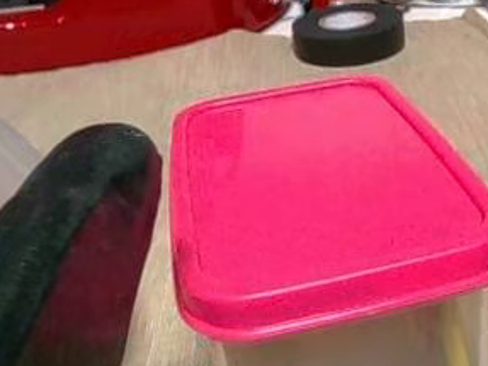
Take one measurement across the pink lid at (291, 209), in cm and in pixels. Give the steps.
Actual span ≈ 6.3 cm
Endpoints: (173, 234), (473, 172)
Span in the image = √((473 - 173)² + (234 - 172)²) = 306 px
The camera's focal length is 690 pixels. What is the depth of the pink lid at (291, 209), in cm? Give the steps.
Distance from the camera = focal length · actual span / span in the image = 690 · 6.3 / 306 = 14.2 cm
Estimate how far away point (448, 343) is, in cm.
13.1
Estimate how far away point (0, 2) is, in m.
0.51
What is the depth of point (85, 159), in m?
0.08
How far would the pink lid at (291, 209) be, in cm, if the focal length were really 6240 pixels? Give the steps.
Distance from the camera = focal length · actual span / span in the image = 6240 · 6.3 / 306 = 128.5 cm
